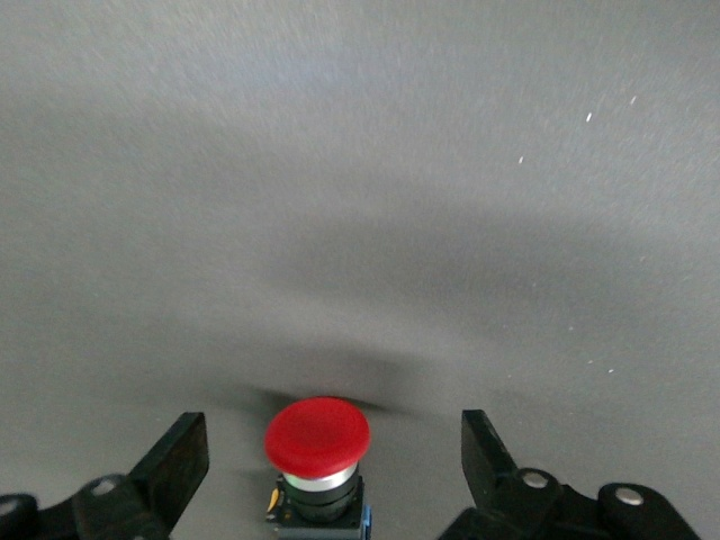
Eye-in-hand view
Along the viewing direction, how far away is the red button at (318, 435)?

Somewhere near 15.9 cm.

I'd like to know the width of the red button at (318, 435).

Roughly 3.8 cm.

